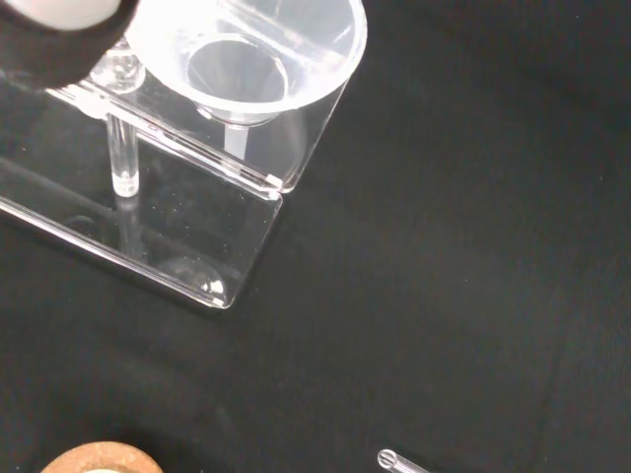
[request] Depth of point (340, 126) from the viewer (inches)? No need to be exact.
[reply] 19 inches.
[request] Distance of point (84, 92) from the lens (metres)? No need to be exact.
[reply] 0.25 metres.
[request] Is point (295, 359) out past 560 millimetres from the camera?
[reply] No.
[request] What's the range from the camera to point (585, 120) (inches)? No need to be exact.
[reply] 22 inches.
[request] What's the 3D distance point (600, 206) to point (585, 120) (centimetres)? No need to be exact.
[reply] 8 centimetres.
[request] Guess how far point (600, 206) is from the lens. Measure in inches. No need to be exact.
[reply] 20 inches.
